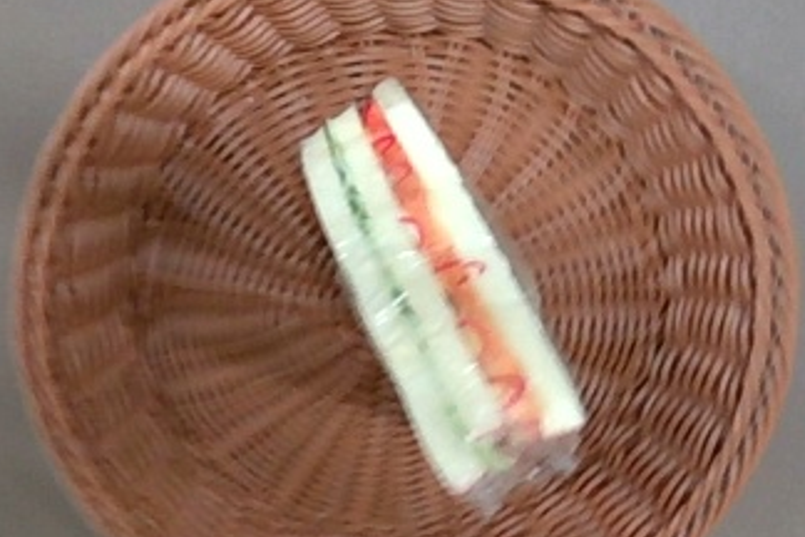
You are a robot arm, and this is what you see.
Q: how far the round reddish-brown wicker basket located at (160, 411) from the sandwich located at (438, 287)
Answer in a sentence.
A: I get 15.7 centimeters.
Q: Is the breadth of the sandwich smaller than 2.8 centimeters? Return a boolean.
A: false
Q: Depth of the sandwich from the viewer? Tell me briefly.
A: Close to 31.5 centimeters.
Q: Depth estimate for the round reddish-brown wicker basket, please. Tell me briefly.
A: Close to 41.5 centimeters.
